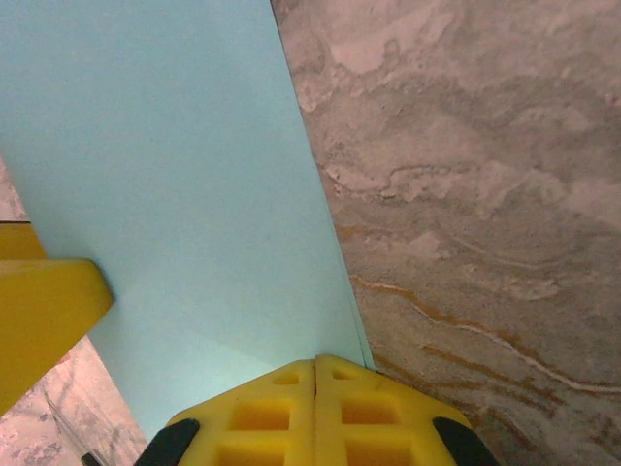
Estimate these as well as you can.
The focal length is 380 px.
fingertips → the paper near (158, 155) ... 0.07 meters
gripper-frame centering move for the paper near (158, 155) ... 0.04 meters left / 0.05 meters up
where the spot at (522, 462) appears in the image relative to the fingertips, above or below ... below
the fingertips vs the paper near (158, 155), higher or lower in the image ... lower
